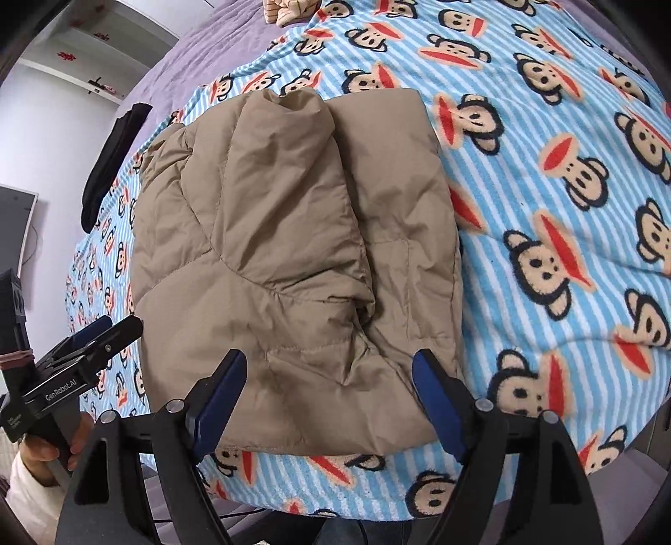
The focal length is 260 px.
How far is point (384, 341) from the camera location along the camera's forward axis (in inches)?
5.34

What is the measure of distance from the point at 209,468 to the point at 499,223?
390 millimetres

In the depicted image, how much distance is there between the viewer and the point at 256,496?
0.20m

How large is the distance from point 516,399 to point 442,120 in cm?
24.2

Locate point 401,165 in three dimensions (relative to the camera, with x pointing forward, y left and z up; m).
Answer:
(0.130, -0.041, 0.068)

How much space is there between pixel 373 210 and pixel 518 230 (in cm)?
12.3

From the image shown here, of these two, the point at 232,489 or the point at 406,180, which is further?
the point at 232,489

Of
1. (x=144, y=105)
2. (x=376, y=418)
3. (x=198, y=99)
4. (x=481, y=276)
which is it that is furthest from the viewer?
(x=144, y=105)

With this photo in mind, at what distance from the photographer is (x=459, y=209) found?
182mm

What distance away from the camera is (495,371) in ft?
0.50

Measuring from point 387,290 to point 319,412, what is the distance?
0.253ft

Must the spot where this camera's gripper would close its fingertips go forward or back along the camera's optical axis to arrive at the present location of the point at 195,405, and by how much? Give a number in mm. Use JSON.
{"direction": "back", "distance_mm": 58}

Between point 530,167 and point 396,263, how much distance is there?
0.15 m

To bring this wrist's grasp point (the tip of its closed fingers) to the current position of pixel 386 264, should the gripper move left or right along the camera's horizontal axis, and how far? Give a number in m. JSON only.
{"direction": "right", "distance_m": 0.031}

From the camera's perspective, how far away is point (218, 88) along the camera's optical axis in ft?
1.25

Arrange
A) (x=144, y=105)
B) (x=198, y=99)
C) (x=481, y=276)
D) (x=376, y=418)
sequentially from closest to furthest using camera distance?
1. (x=376, y=418)
2. (x=481, y=276)
3. (x=198, y=99)
4. (x=144, y=105)

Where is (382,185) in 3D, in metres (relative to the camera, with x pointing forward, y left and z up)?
(0.135, -0.030, 0.056)

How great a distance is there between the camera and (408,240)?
13.5cm

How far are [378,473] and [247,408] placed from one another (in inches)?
4.89

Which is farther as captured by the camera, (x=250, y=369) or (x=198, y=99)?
(x=198, y=99)

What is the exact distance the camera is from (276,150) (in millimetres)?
130

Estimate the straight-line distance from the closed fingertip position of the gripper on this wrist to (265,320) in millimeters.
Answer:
39

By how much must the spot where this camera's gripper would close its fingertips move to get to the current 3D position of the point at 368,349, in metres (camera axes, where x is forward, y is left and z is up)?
(0.001, -0.019, 0.003)

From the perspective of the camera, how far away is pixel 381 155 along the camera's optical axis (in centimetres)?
13.6

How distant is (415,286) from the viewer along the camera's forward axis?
0.418 ft

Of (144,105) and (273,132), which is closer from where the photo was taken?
(273,132)

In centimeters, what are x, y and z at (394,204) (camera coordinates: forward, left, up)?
(13.4, -3.7, 4.5)
